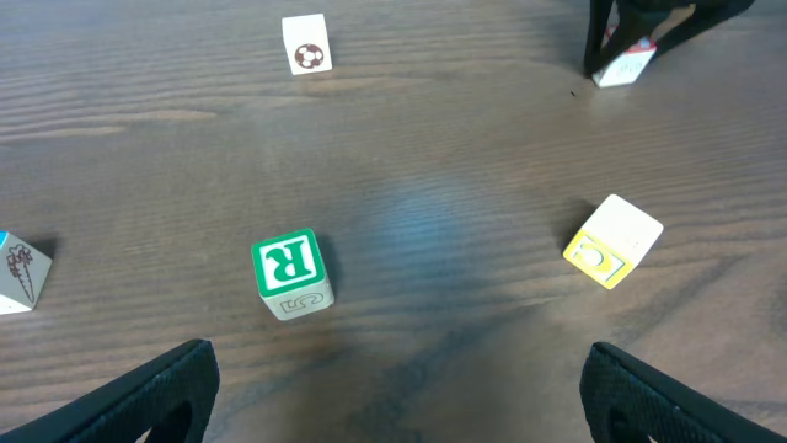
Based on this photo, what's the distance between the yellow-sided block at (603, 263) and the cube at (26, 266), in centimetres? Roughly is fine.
Going straight from the yellow-sided block at (603, 263) to the cube at (26, 266) covers 29 centimetres.

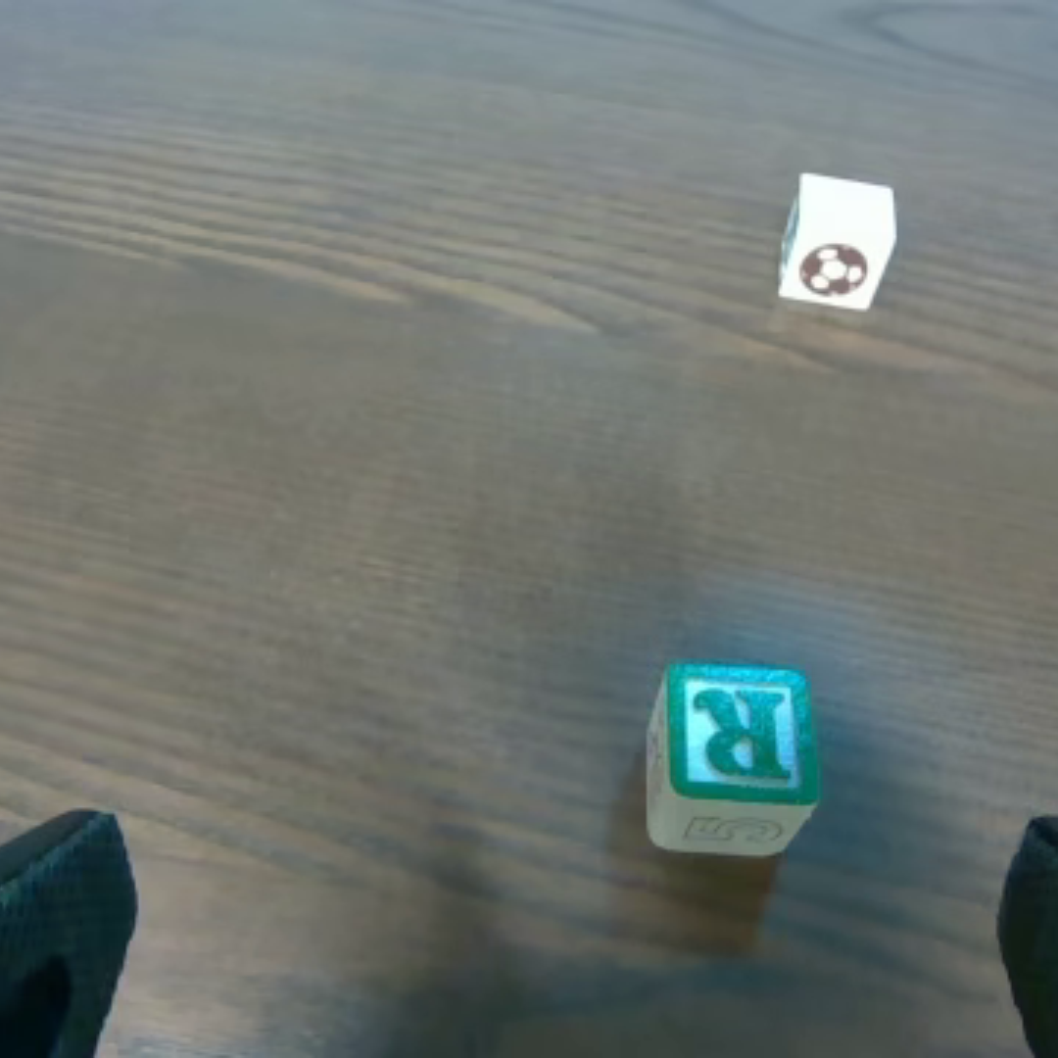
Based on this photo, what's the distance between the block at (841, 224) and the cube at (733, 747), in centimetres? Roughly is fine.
Going straight from the block at (841, 224) to the cube at (733, 747) covers 19 centimetres.

